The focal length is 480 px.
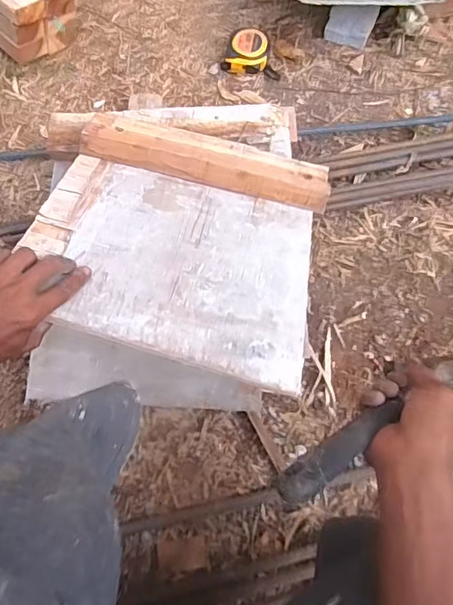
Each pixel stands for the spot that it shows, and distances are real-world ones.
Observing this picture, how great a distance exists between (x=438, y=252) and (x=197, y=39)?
544 millimetres

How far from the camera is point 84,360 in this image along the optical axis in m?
0.636

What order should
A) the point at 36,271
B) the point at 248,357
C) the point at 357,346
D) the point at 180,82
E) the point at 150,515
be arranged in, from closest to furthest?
the point at 36,271 → the point at 248,357 → the point at 150,515 → the point at 357,346 → the point at 180,82

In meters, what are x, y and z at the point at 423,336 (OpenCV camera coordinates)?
(0.270, 0.041, 0.723)

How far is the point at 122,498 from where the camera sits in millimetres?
628

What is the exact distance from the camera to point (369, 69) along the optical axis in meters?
0.824

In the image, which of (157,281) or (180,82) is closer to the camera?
(157,281)

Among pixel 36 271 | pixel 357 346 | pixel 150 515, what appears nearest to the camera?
pixel 36 271

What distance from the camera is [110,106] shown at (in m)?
0.775

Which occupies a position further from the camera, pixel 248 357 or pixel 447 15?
pixel 447 15

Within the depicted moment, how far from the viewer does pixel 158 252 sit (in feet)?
1.655

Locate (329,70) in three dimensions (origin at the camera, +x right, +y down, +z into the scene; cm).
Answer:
(18.0, -40.7, 82.1)

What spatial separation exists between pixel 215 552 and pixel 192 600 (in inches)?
2.16

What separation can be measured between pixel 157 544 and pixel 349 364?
33.5cm

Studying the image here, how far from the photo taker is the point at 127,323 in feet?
1.454

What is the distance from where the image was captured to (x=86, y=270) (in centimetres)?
45.7

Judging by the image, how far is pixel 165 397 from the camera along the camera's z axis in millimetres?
643

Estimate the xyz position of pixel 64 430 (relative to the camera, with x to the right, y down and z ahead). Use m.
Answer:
(-0.100, 0.077, 0.302)

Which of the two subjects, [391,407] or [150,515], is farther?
[150,515]

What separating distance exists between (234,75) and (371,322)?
0.468 metres

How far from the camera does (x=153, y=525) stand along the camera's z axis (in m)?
0.627

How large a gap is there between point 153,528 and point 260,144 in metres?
0.501

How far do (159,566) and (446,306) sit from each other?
0.509 meters
